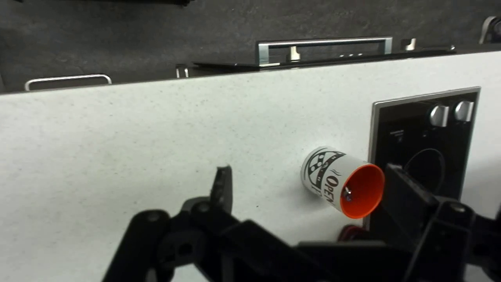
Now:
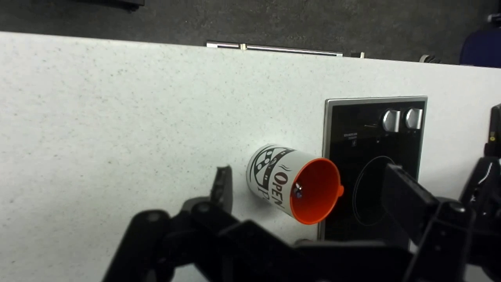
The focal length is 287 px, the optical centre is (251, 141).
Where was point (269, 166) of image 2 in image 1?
[322, 169]
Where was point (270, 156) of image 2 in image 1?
[322, 160]
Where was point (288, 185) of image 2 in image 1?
[339, 187]
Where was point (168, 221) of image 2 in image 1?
on the gripper
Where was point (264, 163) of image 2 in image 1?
[317, 166]
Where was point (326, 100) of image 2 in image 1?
[373, 103]
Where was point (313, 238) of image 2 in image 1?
[359, 224]
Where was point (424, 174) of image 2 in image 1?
[474, 162]
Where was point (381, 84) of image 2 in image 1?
[430, 81]
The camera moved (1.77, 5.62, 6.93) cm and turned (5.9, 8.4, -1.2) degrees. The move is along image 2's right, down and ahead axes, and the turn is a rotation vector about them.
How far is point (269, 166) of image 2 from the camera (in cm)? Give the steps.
Match in image 1: (322, 169)
Lens distortion: small
Corrected for the turn = (322, 169) rotated by (-5.9, -8.4, 1.2) degrees = (278, 199)
Disparity in y = 199 - 166 = 33 px
Pixels from centre = 199 - 141 = 58 px
Depth = (focal length × move down - pixels from centre × move ahead) / disparity = (287 × 5.62 - 58 × 6.93) / 33 = (1612.94 - 401.94) / 33 = 1211 / 33 = 36.7 cm
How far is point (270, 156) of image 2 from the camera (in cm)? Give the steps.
Match in image 1: (322, 160)
Lens distortion: small
Corrected for the turn = (322, 160) rotated by (-5.9, -8.4, 1.2) degrees = (278, 190)
Disparity in y = 190 - 156 = 34 px
Pixels from centre = 190 - 141 = 49 px
Depth = (focal length × move down - pixels from centre × move ahead) / disparity = (287 × 5.62 - 49 × 6.93) / 34 = (1612.94 - 339.57) / 34 = 1273.37 / 34 = 37.5 cm
